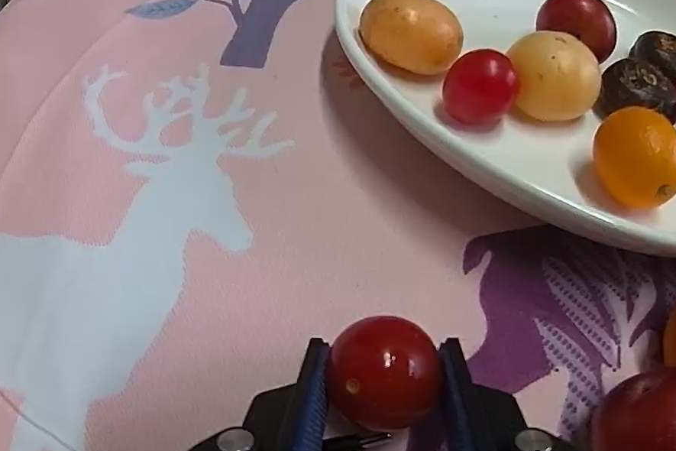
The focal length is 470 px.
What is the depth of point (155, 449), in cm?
10.9
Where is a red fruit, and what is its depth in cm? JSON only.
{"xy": [662, 416], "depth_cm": 9.3}
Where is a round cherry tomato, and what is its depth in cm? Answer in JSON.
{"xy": [382, 374], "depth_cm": 10.4}
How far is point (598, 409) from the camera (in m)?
0.112
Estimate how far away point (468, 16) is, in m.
0.236
